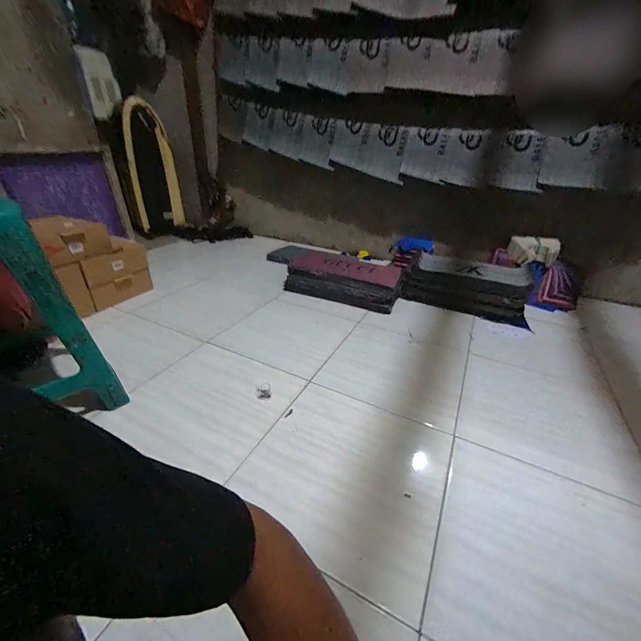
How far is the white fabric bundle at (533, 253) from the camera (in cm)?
144.5
